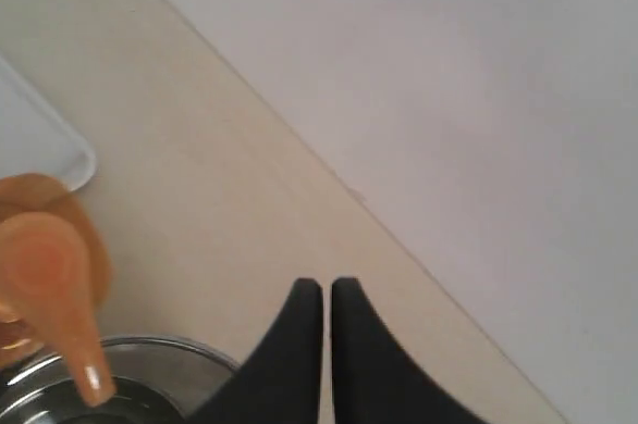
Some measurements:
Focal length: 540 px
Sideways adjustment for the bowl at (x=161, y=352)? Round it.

Around 0.11 m to the left.

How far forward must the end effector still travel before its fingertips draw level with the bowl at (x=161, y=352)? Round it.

0.19 m from the fingertips.

